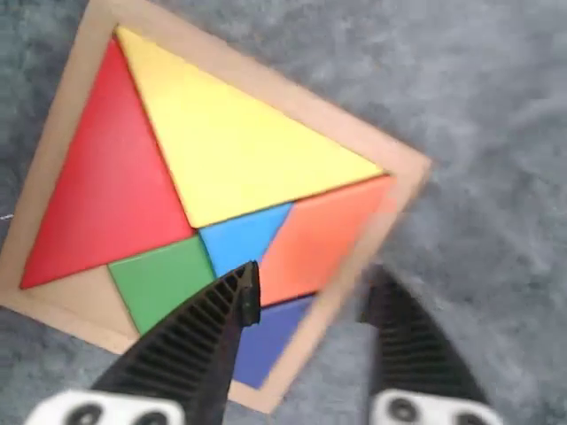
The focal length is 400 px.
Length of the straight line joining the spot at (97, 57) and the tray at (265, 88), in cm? around 5.8 centimetres
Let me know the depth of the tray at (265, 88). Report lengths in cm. around 14.4 centimetres
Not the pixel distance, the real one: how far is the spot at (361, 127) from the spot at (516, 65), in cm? around 5.8 centimetres
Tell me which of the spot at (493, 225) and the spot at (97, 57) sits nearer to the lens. the spot at (97, 57)
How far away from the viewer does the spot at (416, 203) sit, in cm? around 15.7 centimetres
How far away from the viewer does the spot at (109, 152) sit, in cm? around 14.7 centimetres
